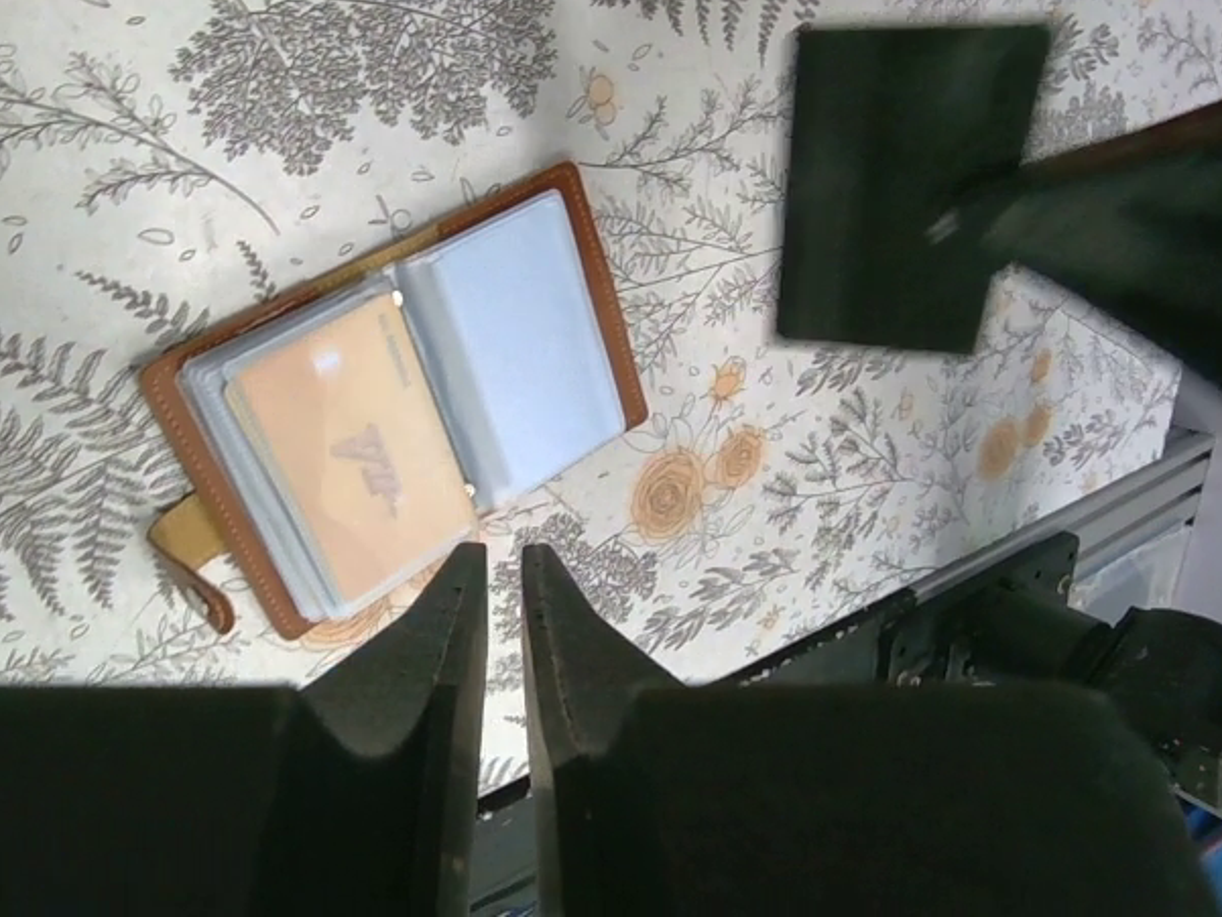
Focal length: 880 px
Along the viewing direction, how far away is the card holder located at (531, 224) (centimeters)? 28.6 centimeters.
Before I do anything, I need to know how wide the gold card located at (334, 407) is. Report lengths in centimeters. 5.3 centimeters.
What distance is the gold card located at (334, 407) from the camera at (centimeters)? 26.0 centimeters.
